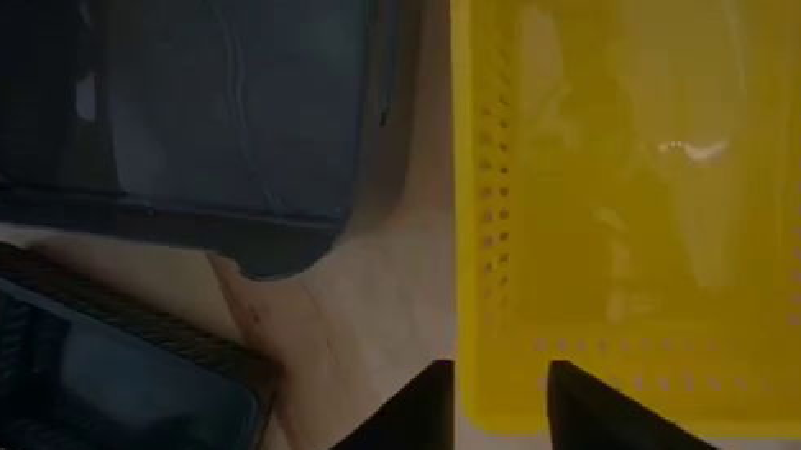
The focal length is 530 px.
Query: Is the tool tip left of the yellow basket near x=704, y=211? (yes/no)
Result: Yes.
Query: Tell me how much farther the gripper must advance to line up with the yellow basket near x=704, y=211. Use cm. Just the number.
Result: 9.1
